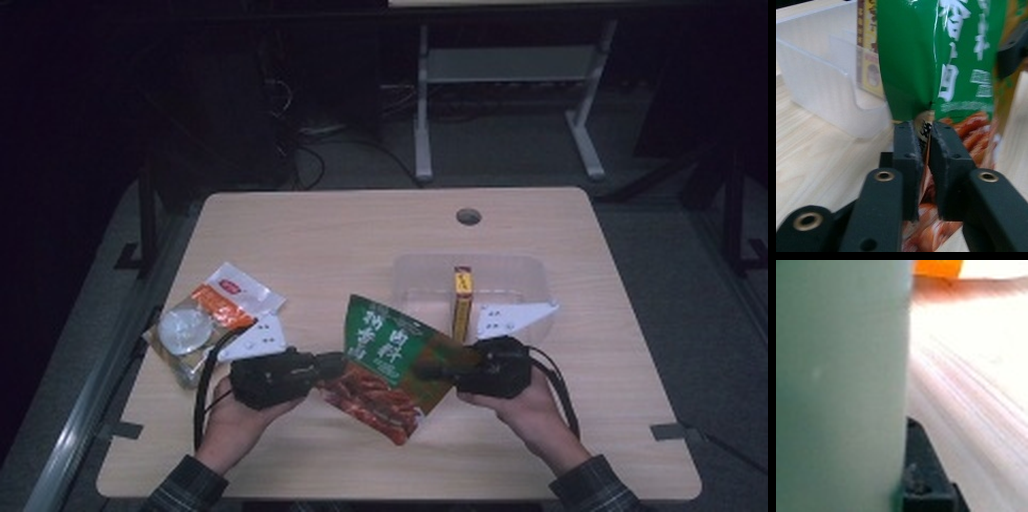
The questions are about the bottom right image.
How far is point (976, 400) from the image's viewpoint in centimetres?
31.2

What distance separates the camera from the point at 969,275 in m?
0.40

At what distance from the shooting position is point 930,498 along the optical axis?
0.08 metres

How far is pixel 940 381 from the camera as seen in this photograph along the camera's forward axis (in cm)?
33.3
